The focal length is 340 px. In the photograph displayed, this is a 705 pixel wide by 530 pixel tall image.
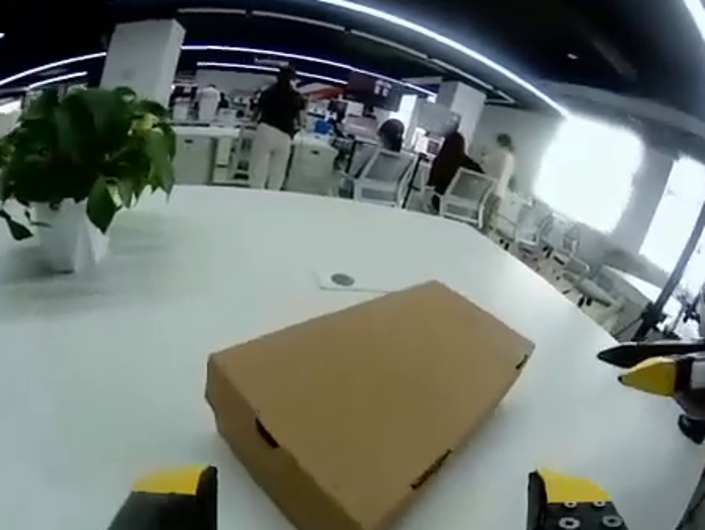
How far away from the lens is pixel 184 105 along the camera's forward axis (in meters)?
4.275

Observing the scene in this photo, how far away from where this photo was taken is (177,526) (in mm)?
58

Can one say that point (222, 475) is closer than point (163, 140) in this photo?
Yes

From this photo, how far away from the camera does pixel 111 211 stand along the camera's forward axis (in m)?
0.350

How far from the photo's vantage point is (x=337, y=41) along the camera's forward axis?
468.7cm

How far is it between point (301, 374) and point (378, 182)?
8.464 ft

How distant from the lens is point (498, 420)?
1.087ft

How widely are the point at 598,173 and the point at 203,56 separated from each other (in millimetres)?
6718

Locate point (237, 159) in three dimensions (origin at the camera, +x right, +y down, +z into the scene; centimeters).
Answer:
(-101.4, -96.5, 274.8)

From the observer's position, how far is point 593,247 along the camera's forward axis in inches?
111.54

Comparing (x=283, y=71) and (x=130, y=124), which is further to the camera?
(x=283, y=71)

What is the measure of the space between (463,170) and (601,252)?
1.697m

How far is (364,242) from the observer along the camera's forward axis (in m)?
0.750

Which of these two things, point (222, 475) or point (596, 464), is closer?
point (222, 475)

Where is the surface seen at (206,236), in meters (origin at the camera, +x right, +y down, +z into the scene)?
(-0.285, -0.063, 0.608)

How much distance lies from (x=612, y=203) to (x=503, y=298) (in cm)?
411.2

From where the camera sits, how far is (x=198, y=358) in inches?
12.73

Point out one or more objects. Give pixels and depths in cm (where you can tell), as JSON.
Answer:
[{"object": "potted green plant", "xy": [71, 168]}, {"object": "closed brown cardboard shoe box", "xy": [367, 389], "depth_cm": 21.7}, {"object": "white table", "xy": [27, 350]}, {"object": "small round disc", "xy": [342, 280], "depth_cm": 55.9}]
